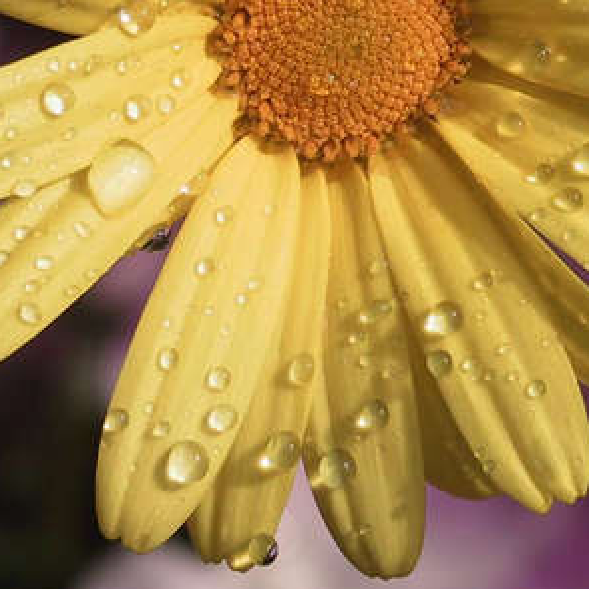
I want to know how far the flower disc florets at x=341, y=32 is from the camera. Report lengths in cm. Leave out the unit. 15.7
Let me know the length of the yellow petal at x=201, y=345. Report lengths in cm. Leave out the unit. 2.3
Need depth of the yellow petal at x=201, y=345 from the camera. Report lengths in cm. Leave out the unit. 14.8
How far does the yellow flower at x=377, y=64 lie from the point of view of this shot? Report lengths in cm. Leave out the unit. 15.9
